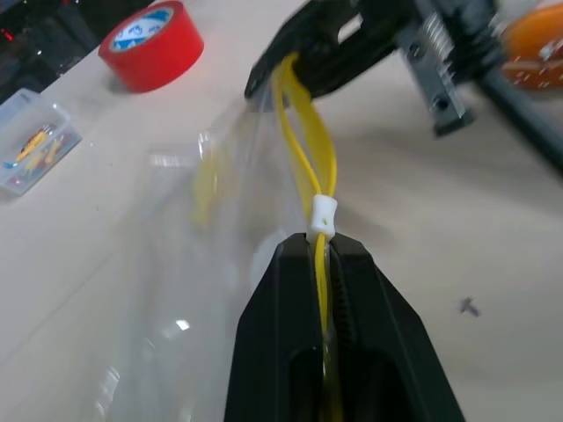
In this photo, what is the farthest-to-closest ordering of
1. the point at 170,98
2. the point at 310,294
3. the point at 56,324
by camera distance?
the point at 170,98 → the point at 56,324 → the point at 310,294

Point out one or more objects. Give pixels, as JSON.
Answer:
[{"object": "clear plastic bag", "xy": [221, 229]}]

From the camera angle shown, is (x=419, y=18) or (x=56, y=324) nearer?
(x=419, y=18)

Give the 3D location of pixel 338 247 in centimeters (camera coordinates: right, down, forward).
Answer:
(1.3, 0.7, 8.0)

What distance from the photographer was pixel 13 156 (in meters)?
0.385

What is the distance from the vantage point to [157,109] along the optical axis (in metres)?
0.349

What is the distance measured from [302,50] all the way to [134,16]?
0.345m

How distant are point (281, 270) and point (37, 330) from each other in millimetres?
238

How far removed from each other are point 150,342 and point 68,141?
27.2cm

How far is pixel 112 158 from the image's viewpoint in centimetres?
32.7

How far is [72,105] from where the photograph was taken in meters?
0.428

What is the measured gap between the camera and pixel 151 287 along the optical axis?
215 mm

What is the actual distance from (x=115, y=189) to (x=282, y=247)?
0.257 metres

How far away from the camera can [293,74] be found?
6.38 inches

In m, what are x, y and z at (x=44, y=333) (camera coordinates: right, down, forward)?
(-0.156, 0.078, 0.229)

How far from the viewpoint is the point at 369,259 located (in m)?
0.075

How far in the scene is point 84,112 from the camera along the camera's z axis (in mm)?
407

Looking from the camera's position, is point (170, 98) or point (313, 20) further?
point (170, 98)
